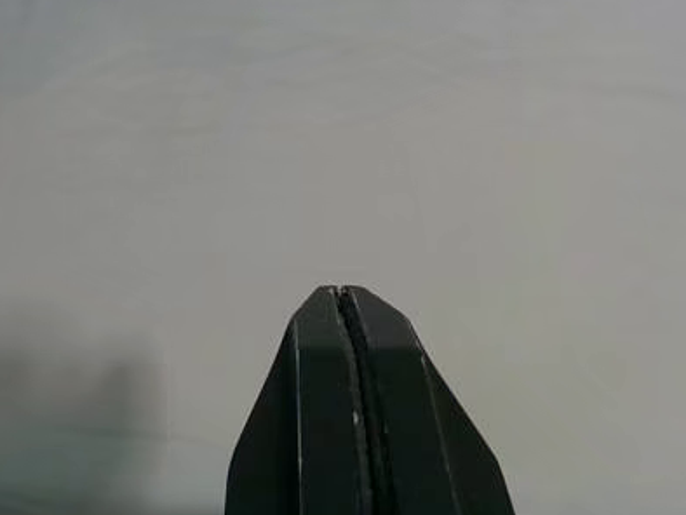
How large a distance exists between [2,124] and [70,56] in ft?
0.163

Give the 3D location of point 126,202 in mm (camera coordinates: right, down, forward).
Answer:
(-96, -24, 302)

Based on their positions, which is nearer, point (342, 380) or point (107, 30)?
point (342, 380)

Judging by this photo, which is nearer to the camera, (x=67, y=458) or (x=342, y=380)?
(x=342, y=380)

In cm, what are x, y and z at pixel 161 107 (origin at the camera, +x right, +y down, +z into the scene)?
(-8.7, -7.2, 32.7)

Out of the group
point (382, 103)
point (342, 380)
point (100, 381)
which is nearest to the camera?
point (342, 380)

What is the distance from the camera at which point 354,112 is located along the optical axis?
0.332 metres

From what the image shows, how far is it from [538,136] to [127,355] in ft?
0.683

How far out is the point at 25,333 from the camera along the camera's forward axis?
282mm

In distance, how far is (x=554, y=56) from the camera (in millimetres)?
357

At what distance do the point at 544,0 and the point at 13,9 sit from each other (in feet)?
0.921

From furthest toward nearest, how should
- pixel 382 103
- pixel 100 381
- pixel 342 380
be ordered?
pixel 382 103
pixel 100 381
pixel 342 380

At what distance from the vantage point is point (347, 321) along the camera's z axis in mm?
94

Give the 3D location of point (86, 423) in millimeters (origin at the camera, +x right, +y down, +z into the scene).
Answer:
(-100, 64, 268)

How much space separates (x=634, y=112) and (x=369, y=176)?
134 mm

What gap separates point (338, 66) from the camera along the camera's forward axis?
34.4 centimetres

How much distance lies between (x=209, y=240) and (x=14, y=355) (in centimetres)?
9.3

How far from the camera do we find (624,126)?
33.9 centimetres

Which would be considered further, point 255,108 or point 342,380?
point 255,108

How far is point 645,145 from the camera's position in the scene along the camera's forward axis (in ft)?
1.098

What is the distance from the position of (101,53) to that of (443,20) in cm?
17.6

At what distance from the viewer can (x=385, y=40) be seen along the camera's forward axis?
13.95 inches

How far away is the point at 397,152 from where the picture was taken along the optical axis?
1.059 ft
